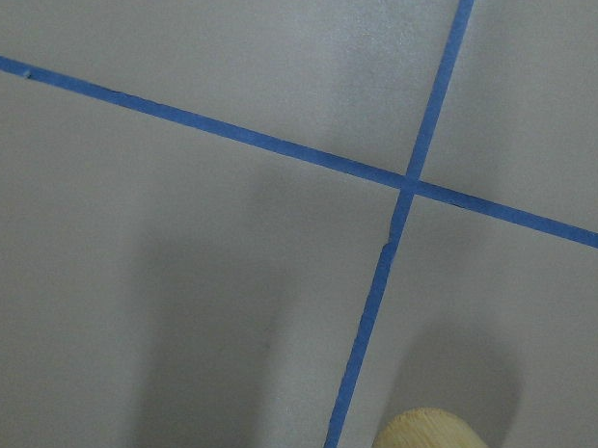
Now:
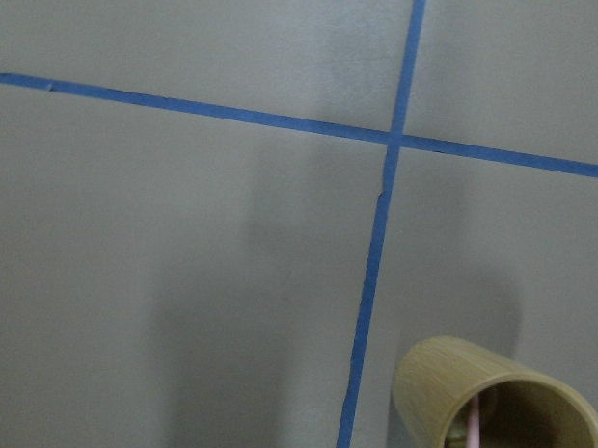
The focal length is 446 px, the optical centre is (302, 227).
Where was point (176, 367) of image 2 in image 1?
[138, 406]
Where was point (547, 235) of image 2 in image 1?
[561, 313]
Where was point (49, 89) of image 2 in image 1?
[26, 76]
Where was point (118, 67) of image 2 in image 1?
[107, 61]
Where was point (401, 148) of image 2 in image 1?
[415, 196]
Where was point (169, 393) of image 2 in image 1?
[127, 433]
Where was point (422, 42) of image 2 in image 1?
[455, 77]
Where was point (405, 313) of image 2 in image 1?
[395, 379]
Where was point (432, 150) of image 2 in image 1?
[449, 202]
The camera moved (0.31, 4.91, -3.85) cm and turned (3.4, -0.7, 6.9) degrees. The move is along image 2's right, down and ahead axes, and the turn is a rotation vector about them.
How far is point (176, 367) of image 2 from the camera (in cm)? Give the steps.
In image 1: (138, 406)
Lens distortion: small
With the camera's turn undone = (138, 406) rotated by (-3.4, 0.7, -6.9) degrees = (165, 455)
Shift in y = 455 - 367 = 88 px
Pixels from centre = 455 - 227 = 228 px
Depth = (focal length * move down - pixels from centre * move ahead) / shift = (446 * 4.91 - 228 * (-3.85)) / 88 = (2189.86 - (-877.8)) / 88 = 3067.66 / 88 = 34.9 cm
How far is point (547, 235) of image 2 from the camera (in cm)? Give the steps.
In image 1: (561, 313)
Lens distortion: small
With the camera's turn undone = (561, 313) rotated by (-3.4, 0.7, -6.9) degrees = (582, 309)
Shift in y = 309 - 235 = 74 px
Pixels from centre = 309 - 227 = 82 px
Depth = (focal length * move down - pixels from centre * move ahead) / shift = (446 * 4.91 - 82 * (-3.85)) / 74 = (2189.86 - (-315.7)) / 74 = 2505.56 / 74 = 33.9 cm
